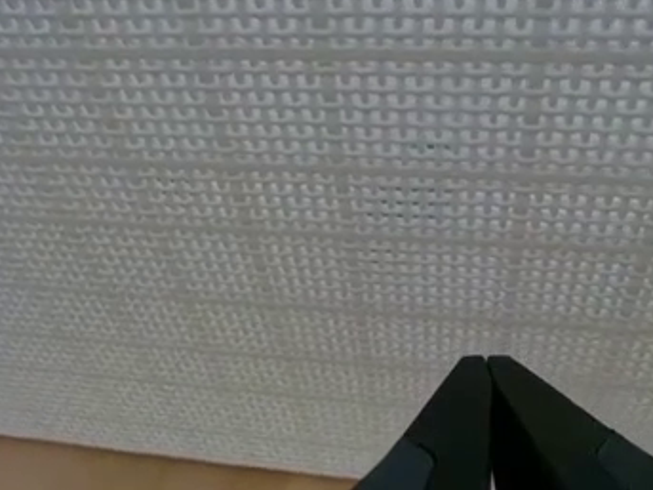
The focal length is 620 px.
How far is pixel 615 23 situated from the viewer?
106 mm

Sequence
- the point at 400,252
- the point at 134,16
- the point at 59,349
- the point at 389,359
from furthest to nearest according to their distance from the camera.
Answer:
the point at 59,349 → the point at 389,359 → the point at 400,252 → the point at 134,16

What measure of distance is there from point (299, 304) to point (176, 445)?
108 mm

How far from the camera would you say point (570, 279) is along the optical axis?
146 millimetres

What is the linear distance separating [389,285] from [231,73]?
0.065 metres

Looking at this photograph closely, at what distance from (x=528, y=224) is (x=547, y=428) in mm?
75

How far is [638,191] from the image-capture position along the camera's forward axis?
12.5cm

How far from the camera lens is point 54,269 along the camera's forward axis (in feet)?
0.633

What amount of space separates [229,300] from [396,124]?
79 mm

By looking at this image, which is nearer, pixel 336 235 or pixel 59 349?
pixel 336 235

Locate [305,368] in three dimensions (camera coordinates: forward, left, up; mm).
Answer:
(196, 6, -39)

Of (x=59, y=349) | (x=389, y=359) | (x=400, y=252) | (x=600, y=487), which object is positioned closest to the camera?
(x=600, y=487)

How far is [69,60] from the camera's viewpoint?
0.470 feet

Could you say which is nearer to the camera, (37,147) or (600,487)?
(600,487)

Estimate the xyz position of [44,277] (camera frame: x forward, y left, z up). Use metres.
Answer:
(0.197, 0.082, -0.010)

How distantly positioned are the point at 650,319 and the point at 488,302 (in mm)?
42

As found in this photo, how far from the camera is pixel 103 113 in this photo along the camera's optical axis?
15.0 centimetres

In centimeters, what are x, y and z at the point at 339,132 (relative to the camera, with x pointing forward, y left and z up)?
(13.6, -0.3, 2.4)

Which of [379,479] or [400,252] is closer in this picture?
[379,479]

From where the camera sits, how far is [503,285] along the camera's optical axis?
15.2 cm

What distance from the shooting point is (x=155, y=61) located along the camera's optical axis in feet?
0.452

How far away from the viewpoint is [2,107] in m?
0.157
